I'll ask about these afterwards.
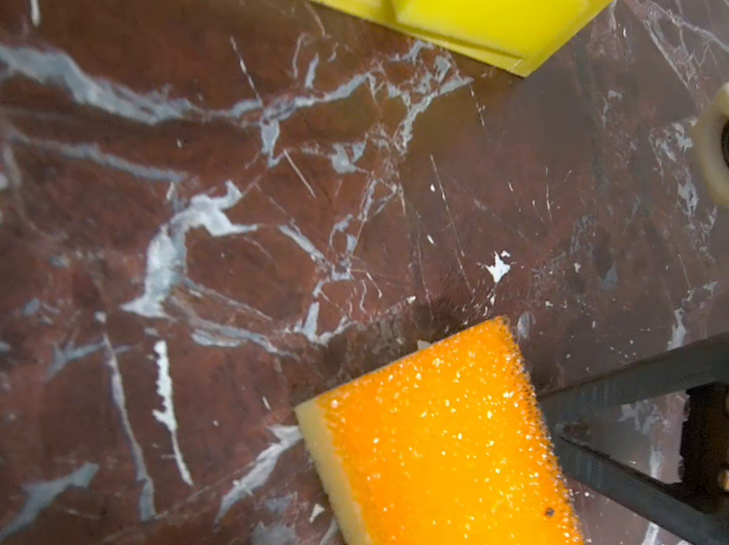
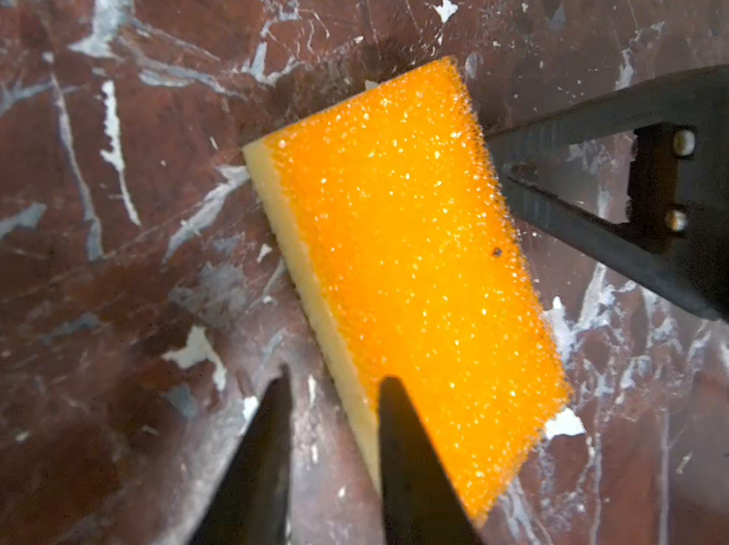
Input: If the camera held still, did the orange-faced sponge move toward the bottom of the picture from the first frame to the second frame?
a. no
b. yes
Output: a.
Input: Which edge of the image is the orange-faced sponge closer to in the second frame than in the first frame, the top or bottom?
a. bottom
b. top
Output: b.
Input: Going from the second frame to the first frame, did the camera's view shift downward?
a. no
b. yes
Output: a.
